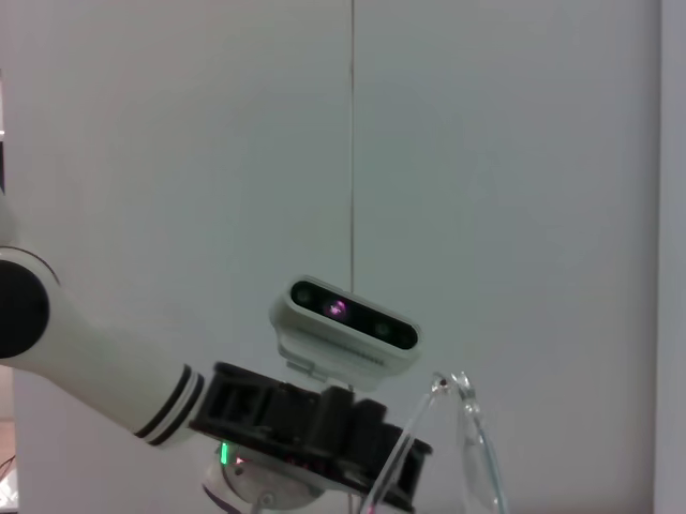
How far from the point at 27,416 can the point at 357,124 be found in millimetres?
502

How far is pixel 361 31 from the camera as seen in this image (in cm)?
72.3

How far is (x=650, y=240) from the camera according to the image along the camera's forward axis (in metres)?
0.757

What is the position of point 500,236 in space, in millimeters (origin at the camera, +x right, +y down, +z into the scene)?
(175, -26, 758)

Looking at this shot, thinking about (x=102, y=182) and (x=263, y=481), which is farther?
(x=102, y=182)

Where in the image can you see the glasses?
(472,446)

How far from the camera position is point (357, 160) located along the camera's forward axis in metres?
0.740

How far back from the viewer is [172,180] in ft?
2.403

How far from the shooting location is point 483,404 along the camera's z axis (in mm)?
777

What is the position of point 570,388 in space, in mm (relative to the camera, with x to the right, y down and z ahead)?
(262, 154, 777)

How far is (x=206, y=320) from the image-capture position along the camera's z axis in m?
0.748

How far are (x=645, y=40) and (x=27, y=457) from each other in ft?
2.785

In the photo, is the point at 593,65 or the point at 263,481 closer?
the point at 263,481

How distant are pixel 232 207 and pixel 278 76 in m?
0.155

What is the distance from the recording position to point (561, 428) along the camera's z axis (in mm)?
782

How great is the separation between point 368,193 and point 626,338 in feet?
1.146

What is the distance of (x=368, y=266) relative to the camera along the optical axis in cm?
75.2
